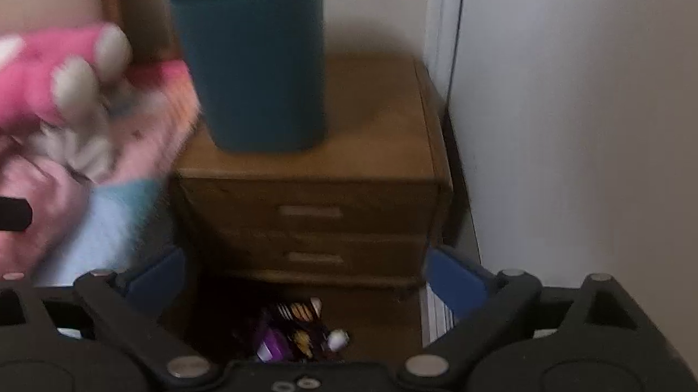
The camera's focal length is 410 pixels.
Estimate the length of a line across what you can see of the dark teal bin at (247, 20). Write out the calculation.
Physical span: about 19.8 cm
Edges: (184, 54), (323, 53)
Span in pixels = sqrt((323 - 184)^2 + (54 - 53)^2) = 139 px
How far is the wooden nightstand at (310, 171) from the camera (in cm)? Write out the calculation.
Physical span: about 45.6 cm
Edges: (174, 171), (448, 171)
Span in pixels = 448 - 174 = 274 px
Depth = focal length * physical span / span in pixels = 410 * 45.6 / 274 = 68.2 cm
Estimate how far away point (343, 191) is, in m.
0.65
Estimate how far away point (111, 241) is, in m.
0.55
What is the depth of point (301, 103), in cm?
59.7
